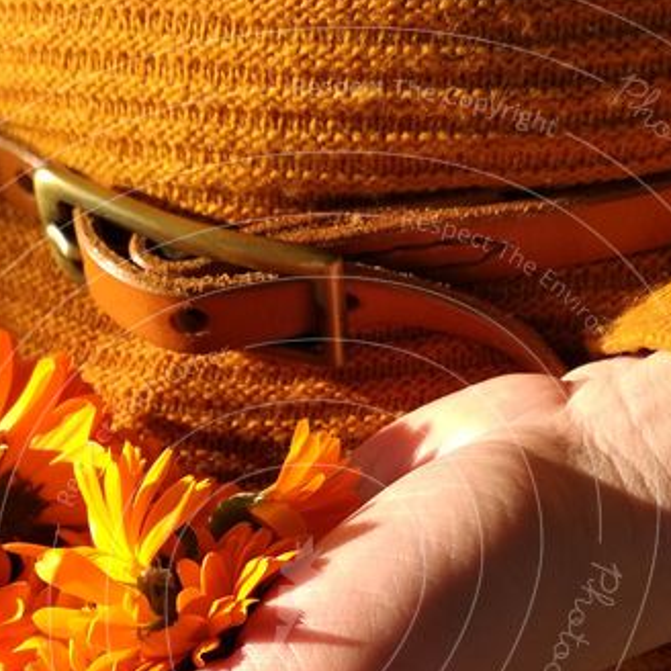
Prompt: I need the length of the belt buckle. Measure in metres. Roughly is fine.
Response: about 0.08m

